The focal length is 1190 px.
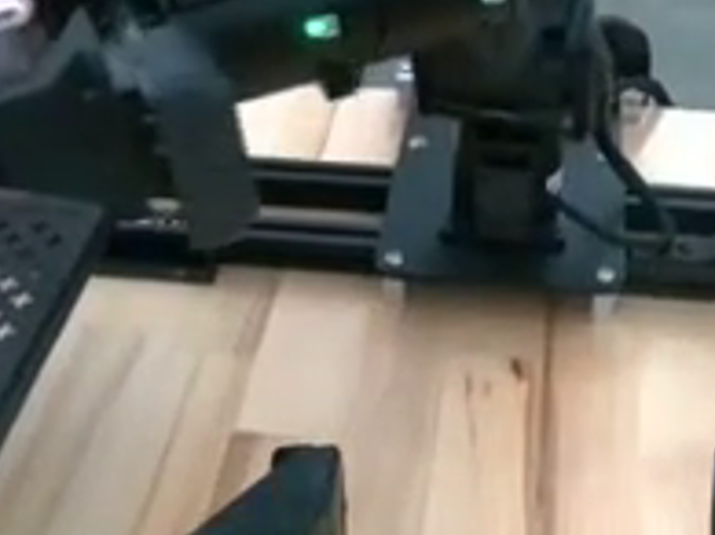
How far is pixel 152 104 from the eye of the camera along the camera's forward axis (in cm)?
33.1

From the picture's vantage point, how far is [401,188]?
2.148 ft

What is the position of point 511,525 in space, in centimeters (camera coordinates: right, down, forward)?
(6.7, 11.1, 50.3)

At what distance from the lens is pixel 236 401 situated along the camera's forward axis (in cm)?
56.8

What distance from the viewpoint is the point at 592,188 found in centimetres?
63.9

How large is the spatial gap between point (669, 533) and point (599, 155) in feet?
0.78

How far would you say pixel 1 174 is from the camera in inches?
14.30

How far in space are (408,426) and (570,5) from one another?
0.20 metres

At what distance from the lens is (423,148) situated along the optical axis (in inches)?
26.97

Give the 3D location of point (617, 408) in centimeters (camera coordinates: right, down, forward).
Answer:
(12.4, 6.7, 55.4)

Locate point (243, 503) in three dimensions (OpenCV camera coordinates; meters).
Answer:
(-0.009, 0.018, 0.093)

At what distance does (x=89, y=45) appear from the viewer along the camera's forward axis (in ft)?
1.13

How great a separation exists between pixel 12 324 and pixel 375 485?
0.19m

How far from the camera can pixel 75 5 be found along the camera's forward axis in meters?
0.41

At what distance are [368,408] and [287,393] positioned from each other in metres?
0.04

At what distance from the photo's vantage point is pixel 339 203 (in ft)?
2.21
